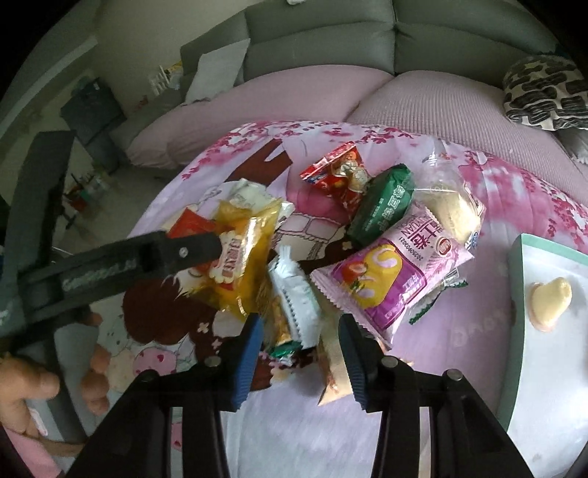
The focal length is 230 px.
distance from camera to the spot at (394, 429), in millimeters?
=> about 42 millimeters
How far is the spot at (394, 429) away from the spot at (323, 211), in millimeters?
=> about 211 millimeters
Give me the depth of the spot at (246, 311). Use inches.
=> about 7.1 inches
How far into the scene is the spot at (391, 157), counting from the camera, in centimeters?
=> about 24.8 centimeters
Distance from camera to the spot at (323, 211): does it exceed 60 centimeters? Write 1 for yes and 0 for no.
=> 0
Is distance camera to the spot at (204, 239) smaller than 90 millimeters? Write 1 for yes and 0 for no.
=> 0
